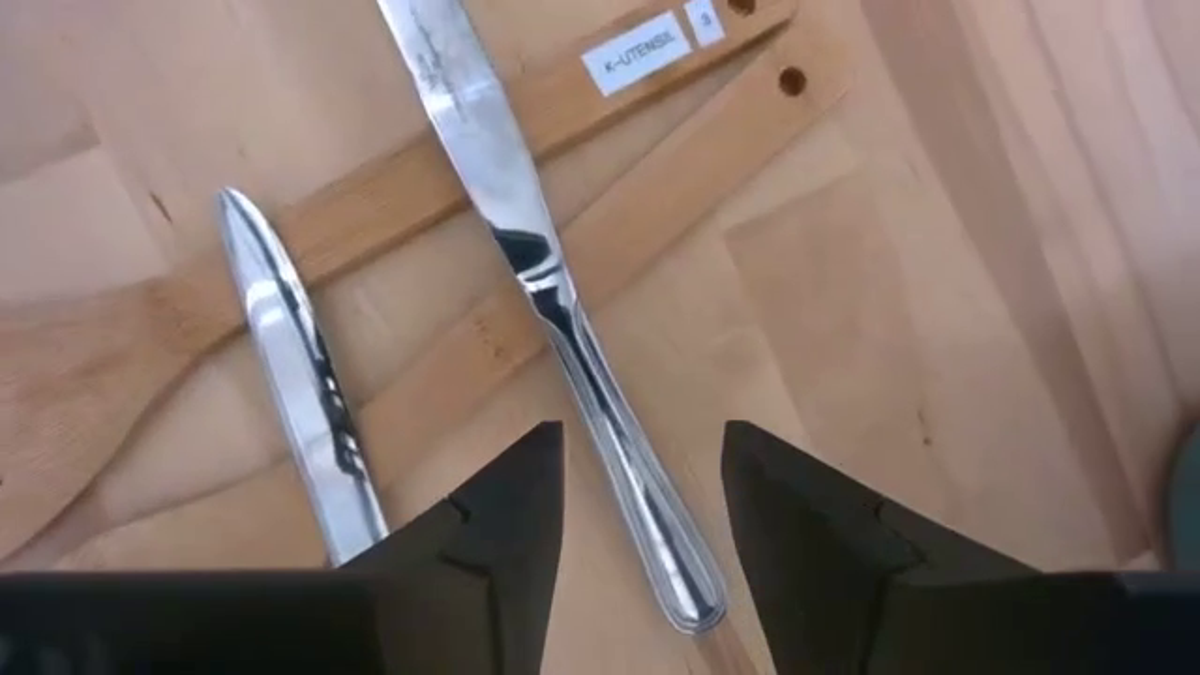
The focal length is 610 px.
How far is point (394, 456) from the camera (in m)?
0.16
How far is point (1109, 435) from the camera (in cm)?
19.2
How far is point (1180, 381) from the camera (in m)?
0.19
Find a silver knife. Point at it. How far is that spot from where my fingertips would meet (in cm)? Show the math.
Where the fingertips would meet: at (654, 443), depth ≈ 10.9 cm
Silver knife: at (306, 390), depth ≈ 15.1 cm
Ahead = object depth - fingertip depth = 15.1 - 10.9 = 4.2 cm
Right of the fingertips ≈ -8.2 cm
Down from the fingertips ≈ -0.6 cm
Distance = √(ahead² + right² + down²) = √(4.2² + (-8.2)² + (-0.6)²) = 9.2 cm
